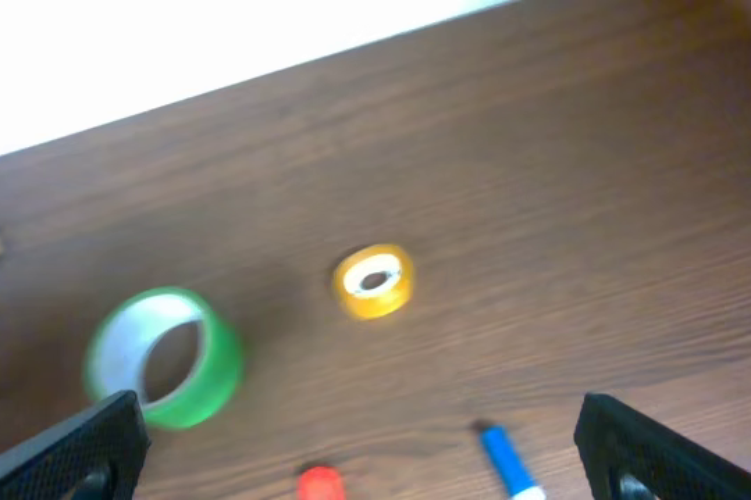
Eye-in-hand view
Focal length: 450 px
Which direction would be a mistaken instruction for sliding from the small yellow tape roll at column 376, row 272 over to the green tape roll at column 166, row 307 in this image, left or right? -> Right
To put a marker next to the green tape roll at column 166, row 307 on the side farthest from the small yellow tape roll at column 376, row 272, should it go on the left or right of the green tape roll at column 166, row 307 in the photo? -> Left
